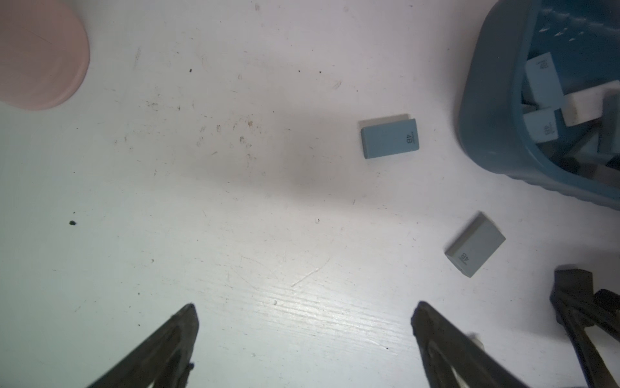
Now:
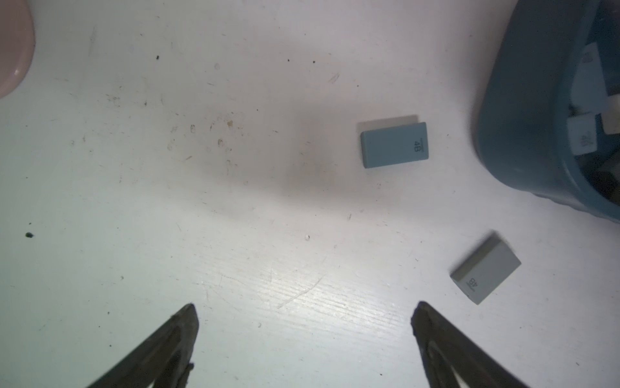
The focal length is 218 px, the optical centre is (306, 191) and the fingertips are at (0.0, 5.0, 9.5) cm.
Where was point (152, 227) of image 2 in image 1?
[181, 214]
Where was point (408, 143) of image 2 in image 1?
[401, 136]
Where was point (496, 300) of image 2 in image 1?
[487, 275]
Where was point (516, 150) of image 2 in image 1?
[488, 136]
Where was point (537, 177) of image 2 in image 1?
[508, 159]
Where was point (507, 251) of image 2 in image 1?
[492, 228]
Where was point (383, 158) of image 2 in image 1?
[381, 150]
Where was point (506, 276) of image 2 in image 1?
[493, 250]
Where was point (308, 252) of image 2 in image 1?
[318, 233]
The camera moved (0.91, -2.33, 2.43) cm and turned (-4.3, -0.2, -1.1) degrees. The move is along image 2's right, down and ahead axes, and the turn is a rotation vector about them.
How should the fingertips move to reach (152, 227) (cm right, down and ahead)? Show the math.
Same point in image 1: (181, 214)
Lens distortion: small
Without the rotation = (181, 214) rotated by (4.3, 0.2, 1.1) degrees = (182, 195)
Disparity in y = 195 − 227 = -32 px
Pixels from centre = 195 − 191 = 4 px
Depth = (focal length × move down − pixels from centre × move ahead) / disparity = (218 × (-2.33) − 4 × 2.43) / (-32) = (-507.94 − 9.72) / (-32) = -517.66 / (-32) = 16.2 cm
Right of the camera ≈ -11.5 cm
Down from the camera ≈ 2.5 cm
From the fingertips = (right, down, depth) − fingertips = (-11.5, 2.5, 16.2) − (0.0, 5.0, 9.5) = (-11.5, -2.5, 6.7) cm
Between the fingers? no
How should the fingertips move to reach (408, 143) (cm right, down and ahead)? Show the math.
Same point in image 1: (401, 136)
Lens distortion: small
Without the rotation = (401, 136) rotated by (4.3, 0.2, 1.1) degrees = (405, 120)
Disparity in y = 120 − 143 = -23 px
Pixels from centre = 120 − 191 = -71 px
Depth = (focal length × move down − pixels from centre × move ahead) / disparity = (218 × (-2.33) − (-71) × 2.43) / (-23) = (-507.94 − (-172.53)) / (-23) = -335.41 / (-23) = 14.6 cm
Right of the camera ≈ 6.8 cm
Down from the camera ≈ -3.0 cm
From the fingertips = (right, down, depth) − fingertips = (6.8, -3.0, 14.6) − (0.0, 5.0, 9.5) = (6.8, -8.0, 5.1) cm
Between the fingers? no
